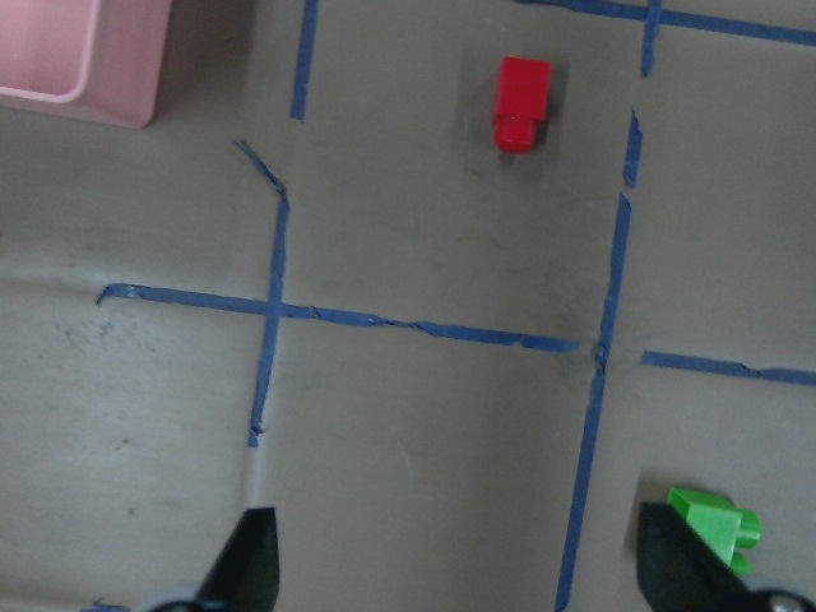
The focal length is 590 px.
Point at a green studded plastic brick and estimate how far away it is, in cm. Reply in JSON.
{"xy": [727, 528], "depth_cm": 40.0}
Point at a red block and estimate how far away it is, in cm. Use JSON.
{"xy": [519, 114], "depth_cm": 38.5}
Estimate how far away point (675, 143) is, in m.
0.417
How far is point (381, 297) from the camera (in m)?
0.423
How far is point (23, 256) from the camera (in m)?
0.422
